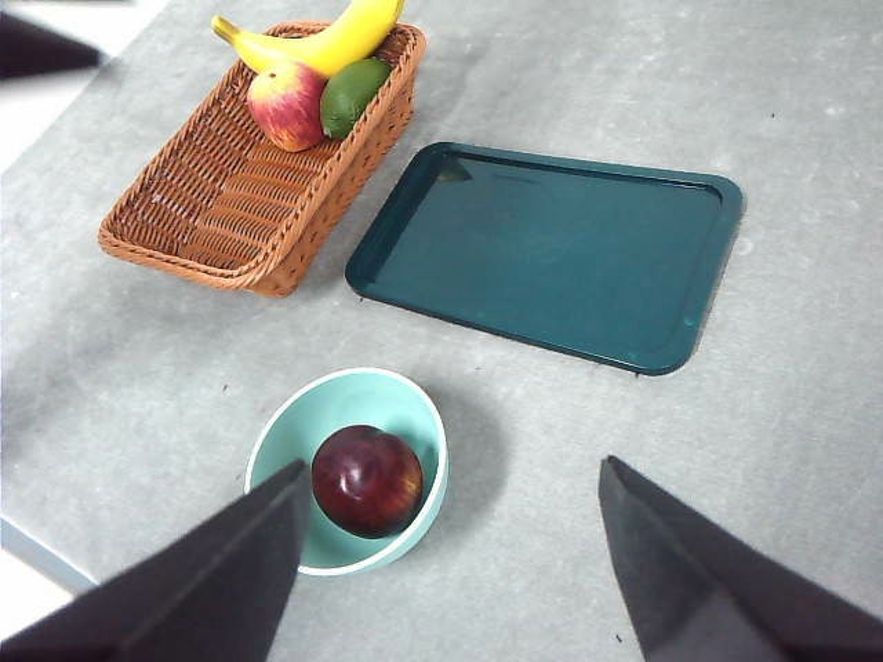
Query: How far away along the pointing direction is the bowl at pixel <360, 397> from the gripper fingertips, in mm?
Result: The bowl at pixel <360, 397> is 251 millimetres ahead.
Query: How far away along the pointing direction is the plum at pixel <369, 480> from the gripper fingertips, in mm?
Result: The plum at pixel <369, 480> is 181 millimetres ahead.
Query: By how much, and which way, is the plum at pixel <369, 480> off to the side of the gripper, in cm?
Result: For the plum at pixel <369, 480>: 4.6 centimetres to the left.
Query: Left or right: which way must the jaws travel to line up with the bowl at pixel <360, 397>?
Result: Hmm, left.
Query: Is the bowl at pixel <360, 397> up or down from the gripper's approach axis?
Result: In the gripper's frame, pointing straight at the bowl at pixel <360, 397> requires the gripper to move down.
